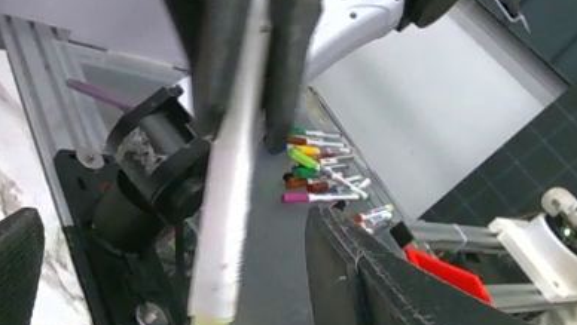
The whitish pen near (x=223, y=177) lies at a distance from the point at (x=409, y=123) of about 256.6 centimeters.
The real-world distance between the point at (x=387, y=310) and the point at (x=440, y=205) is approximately 236.6 centimeters.
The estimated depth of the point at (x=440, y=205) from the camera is 239.4 centimeters.
